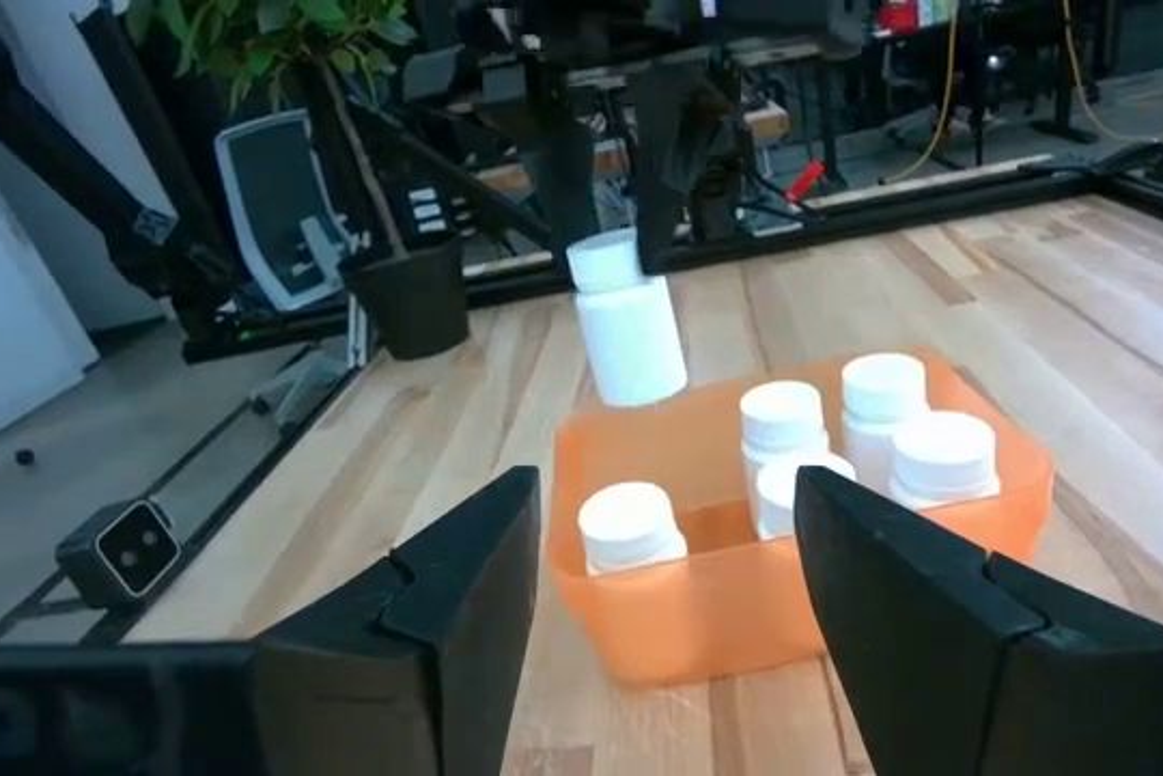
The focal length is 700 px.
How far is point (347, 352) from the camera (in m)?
0.70
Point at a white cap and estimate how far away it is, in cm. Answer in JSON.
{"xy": [886, 376], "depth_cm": 28.0}
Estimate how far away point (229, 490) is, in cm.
51.7
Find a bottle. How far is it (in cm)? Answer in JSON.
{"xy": [948, 440], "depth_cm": 25.8}
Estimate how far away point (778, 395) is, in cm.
26.7
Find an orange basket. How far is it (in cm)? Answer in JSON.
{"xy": [694, 617], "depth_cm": 25.3}
